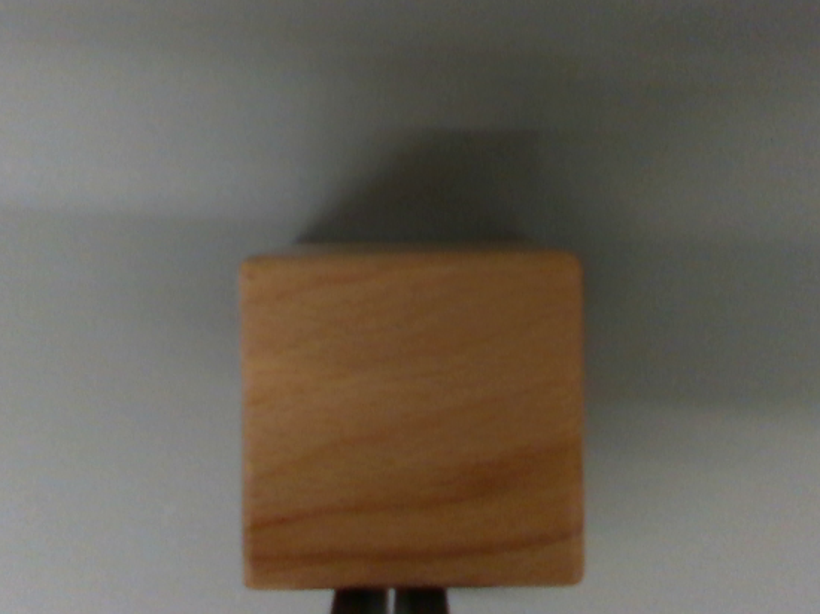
Looking at the light wooden cube, how wide is it, in m? Digits only.
Answer:
0.042
From the camera, how far is the light wooden cube, in m? Digits only.
Answer:
0.112
